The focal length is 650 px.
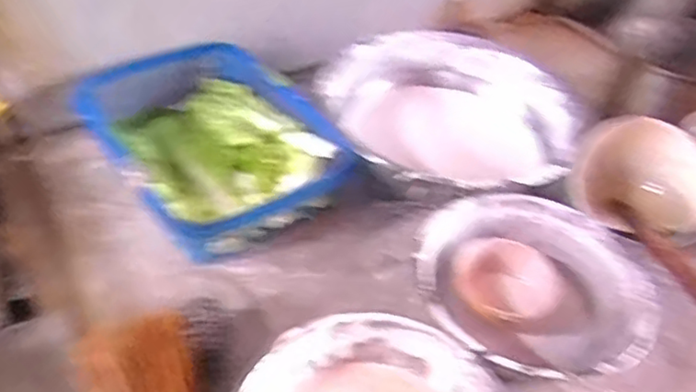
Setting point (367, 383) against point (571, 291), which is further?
point (571, 291)

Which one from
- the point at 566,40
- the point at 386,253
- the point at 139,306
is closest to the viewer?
the point at 139,306

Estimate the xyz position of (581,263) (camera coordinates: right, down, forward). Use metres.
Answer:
(0.281, 0.081, 0.781)

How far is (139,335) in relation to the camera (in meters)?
0.630

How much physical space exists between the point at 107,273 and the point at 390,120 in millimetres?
433

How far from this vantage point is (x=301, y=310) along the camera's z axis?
0.749m

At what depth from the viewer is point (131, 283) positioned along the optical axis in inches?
29.54

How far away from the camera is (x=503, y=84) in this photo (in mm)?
1008

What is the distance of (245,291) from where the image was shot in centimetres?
76.2

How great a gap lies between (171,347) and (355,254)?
26.7 cm

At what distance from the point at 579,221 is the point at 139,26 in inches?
24.67

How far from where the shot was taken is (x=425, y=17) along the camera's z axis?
47.37 inches

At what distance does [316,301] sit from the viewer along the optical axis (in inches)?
30.02

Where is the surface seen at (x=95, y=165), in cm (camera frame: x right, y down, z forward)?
(-33.6, -4.1, 87.4)

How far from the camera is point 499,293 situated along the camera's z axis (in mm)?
746

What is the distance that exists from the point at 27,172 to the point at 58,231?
13.4 cm

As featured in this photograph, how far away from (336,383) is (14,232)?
440 mm

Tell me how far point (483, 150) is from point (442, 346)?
0.375 metres

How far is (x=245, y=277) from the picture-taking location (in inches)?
30.54

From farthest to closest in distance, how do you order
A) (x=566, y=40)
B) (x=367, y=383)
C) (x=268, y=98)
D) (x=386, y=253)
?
1. (x=566, y=40)
2. (x=268, y=98)
3. (x=386, y=253)
4. (x=367, y=383)

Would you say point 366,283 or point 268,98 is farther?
point 268,98

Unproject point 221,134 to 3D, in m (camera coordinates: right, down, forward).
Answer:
(-0.168, -0.081, 0.866)

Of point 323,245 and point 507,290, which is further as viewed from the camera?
point 323,245
